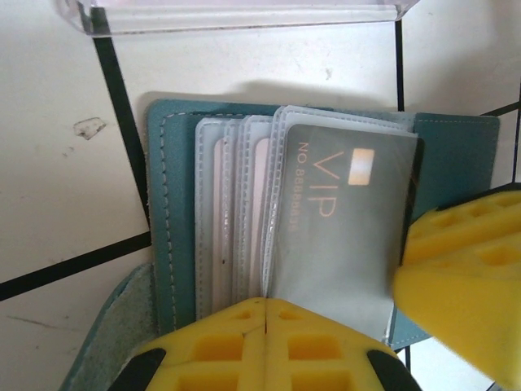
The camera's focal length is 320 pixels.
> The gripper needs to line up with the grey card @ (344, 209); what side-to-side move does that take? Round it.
The TCP must translate sideways to align with the grey card @ (344, 209), by 1 in right.
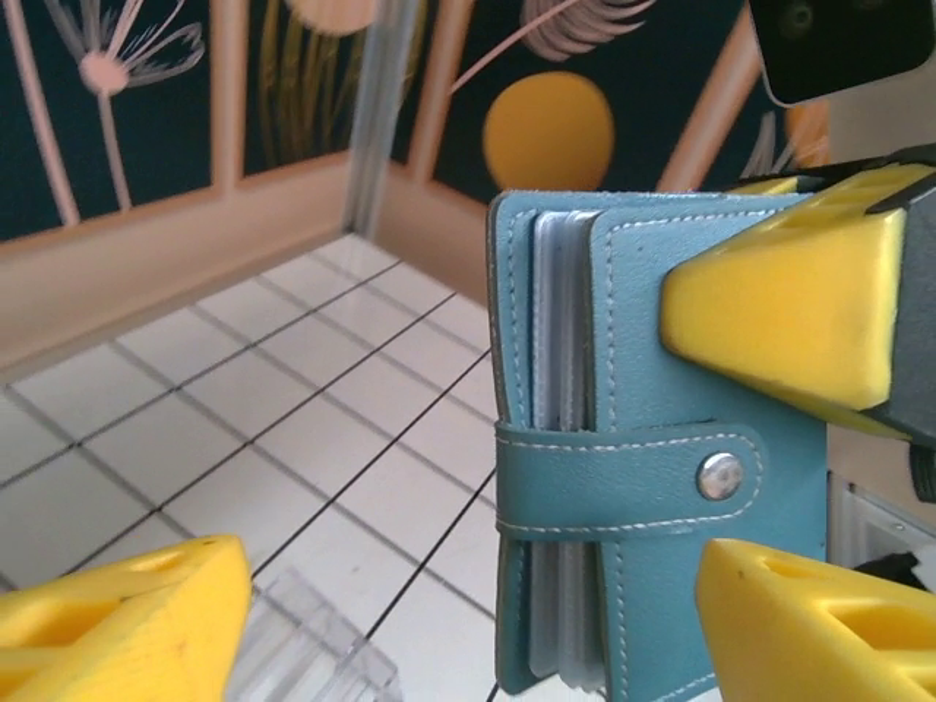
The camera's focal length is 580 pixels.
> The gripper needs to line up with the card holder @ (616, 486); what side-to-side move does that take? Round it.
The TCP must translate sideways to align with the card holder @ (616, 486), by 1 in right.
